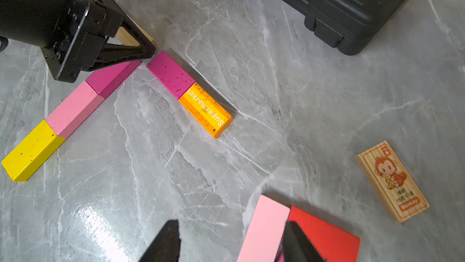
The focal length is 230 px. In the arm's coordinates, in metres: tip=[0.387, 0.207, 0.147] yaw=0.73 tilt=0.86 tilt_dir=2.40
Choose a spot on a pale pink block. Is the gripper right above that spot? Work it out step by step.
Pale pink block: at (262, 236)
Where the gripper would land: (246, 216)
Gap right in the image: about 0.015 m
Gap up in the image: about -0.015 m
Image right, in the arm's axes = (cos(yaw), sin(yaw)) = (cos(0.73), sin(0.73)) = (0.745, 0.667)
Image up, in the arm's axes = (-sin(yaw), cos(yaw)) = (-0.667, 0.745)
Move = gap right * image right + gap up * image up = 0.015 * (0.745, 0.667) + (-0.015) * (-0.667, 0.745) = (0.021, -0.001) m
Target = tip + move = (0.387, 0.207) + (0.021, -0.001) = (0.408, 0.206) m
Distance to move = sqrt(0.021^2 + (-0.001)^2) = 0.021 m
Lined up (within 0.02 m)? 0.021 >= 0.02, so no
